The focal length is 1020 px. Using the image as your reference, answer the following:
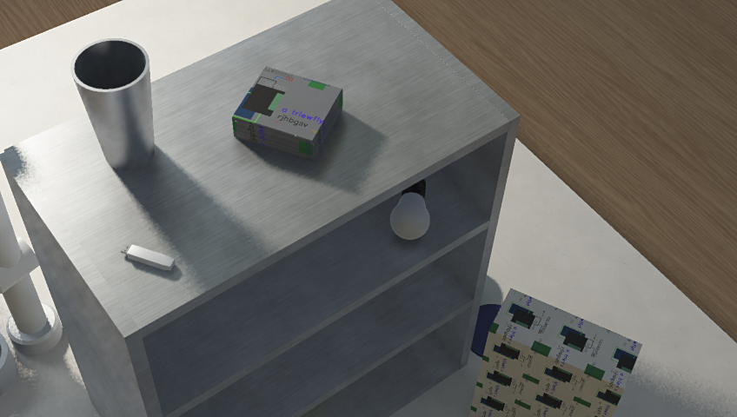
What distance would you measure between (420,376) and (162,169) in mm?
554

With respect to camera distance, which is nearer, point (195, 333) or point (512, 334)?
point (195, 333)

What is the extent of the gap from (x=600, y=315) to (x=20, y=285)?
0.787m

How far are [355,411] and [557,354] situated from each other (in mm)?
305

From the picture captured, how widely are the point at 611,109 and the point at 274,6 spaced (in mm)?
1348

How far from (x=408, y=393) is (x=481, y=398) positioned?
0.105 meters

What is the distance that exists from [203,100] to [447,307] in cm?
41.8

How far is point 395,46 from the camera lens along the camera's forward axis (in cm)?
107.3

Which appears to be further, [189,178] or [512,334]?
[512,334]

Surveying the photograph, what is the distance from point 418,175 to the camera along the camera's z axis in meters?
0.969

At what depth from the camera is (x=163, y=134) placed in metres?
0.985

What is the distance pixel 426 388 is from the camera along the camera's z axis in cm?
136.5

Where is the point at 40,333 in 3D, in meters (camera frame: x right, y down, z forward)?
(-0.438, 0.167, 1.368)

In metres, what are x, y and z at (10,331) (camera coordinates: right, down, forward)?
(-0.478, 0.164, 1.369)

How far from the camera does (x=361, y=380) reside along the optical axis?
4.474 feet

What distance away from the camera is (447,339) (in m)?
1.380

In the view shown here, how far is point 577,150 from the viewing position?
9.136 feet

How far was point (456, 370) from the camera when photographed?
139.1 centimetres

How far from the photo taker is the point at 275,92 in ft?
3.229

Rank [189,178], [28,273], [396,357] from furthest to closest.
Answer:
[396,357] > [28,273] > [189,178]

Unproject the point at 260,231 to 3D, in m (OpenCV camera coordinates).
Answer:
(-0.097, 0.021, 0.916)

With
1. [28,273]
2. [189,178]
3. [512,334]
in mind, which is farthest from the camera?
[28,273]

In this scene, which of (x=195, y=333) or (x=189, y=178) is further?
(x=195, y=333)
